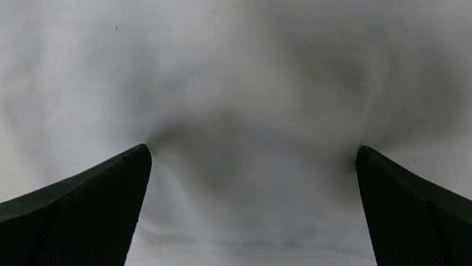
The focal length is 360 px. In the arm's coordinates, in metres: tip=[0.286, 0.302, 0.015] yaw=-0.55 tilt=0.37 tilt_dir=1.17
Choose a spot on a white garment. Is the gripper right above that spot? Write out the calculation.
White garment: pixel (124, 9)
Spot straight below the gripper: (252, 153)
Error right in the picture ~ -0.043 m
Error up in the picture ~ 0.059 m
Picture right, in the arm's axes = (cos(yaw), sin(yaw)) = (cos(-0.55), sin(-0.55)) = (0.853, -0.523)
Picture up, in the arm's axes = (-sin(yaw), cos(yaw)) = (0.523, 0.853)
Move = error right * picture right + error up * picture up = -0.043 * (0.853, -0.523) + 0.059 * (0.523, 0.853) = (-0.006, 0.073) m
Target = tip + move = (0.286, 0.302) + (-0.006, 0.073) = (0.280, 0.375) m
Distance to move = sqrt((-0.006)**2 + 0.073**2) = 0.073 m
Lined up (within 0.02 m)? 0.073 >= 0.02, so no
